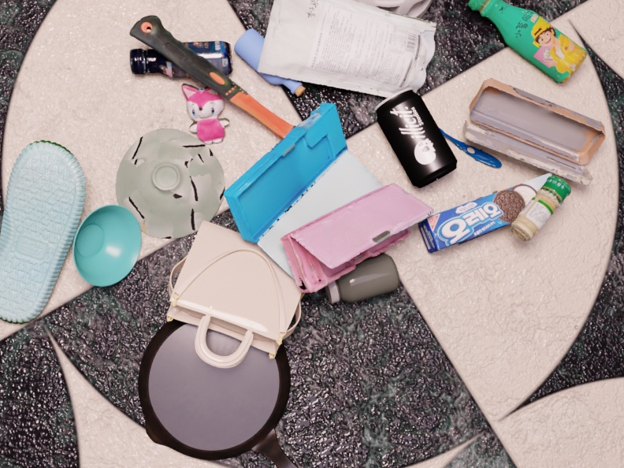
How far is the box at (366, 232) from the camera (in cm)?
104.7
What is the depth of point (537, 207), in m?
1.09
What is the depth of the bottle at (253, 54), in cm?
116.7
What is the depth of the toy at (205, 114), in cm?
114.5
